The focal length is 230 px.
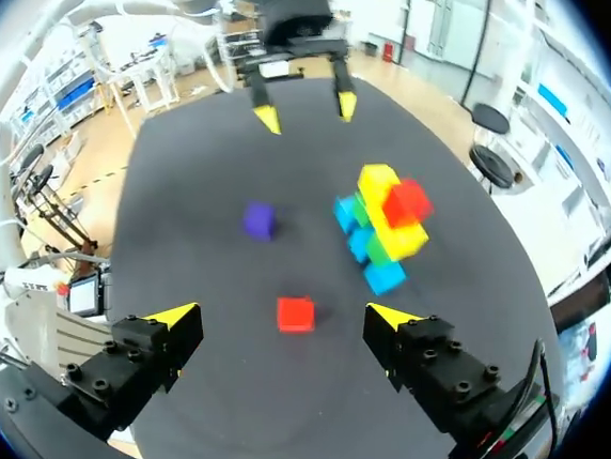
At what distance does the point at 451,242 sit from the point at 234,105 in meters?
0.527

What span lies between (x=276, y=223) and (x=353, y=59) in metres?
4.142

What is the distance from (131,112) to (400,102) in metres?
3.411

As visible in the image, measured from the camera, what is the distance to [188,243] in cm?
26.4

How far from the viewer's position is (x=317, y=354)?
20.3 centimetres

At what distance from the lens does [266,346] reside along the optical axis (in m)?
0.206

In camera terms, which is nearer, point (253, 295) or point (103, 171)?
point (253, 295)

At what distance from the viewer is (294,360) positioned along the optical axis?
0.199 metres

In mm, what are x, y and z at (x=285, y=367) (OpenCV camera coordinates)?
(-18, 138, 195)

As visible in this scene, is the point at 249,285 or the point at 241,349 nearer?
the point at 241,349

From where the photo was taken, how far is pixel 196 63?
2610 mm

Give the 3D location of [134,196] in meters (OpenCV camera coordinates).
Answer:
(-0.294, -0.057, 0.304)

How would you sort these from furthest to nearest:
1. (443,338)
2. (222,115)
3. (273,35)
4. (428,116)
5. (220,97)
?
(428,116)
(220,97)
(222,115)
(273,35)
(443,338)

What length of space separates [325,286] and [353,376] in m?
0.105

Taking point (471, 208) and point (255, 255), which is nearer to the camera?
point (255, 255)

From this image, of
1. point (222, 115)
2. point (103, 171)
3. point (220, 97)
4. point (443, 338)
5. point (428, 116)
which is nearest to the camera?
point (443, 338)

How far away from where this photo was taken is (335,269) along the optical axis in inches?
10.10

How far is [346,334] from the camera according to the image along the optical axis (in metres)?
0.216

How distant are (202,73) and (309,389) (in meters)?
3.902

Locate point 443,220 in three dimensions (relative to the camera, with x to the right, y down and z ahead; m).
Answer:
(0.214, -0.013, 0.302)

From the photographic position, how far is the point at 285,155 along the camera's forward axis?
14.17 inches

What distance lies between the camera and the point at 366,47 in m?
3.213

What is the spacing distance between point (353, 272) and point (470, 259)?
190 millimetres
